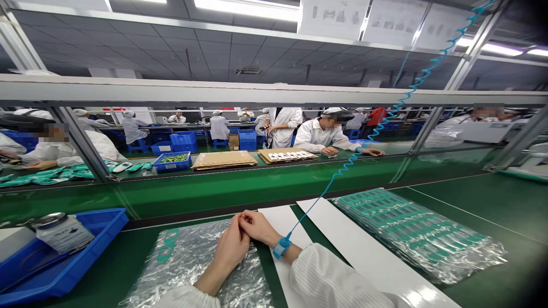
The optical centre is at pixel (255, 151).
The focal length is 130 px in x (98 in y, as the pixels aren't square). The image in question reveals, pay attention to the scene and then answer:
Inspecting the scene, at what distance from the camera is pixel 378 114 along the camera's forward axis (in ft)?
15.136

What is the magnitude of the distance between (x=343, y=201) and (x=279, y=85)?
529 millimetres

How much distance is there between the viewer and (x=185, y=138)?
3.150m

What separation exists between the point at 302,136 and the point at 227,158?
75.6 cm

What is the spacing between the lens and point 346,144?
1219mm

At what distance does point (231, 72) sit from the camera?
4157mm

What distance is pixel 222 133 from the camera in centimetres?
340.7

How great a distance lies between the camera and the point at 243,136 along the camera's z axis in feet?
10.340

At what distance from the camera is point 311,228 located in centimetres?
38.3

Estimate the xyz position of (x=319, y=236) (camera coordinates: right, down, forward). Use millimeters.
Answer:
(173, 304, 361)

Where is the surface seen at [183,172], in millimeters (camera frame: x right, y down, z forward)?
(-431, 165, 793)

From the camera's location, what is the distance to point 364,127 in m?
5.607

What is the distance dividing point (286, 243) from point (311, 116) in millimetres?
5049

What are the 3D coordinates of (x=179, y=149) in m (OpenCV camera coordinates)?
(-1.892, -0.079, 3.293)

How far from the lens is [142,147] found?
3739 mm

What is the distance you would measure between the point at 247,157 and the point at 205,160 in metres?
0.284
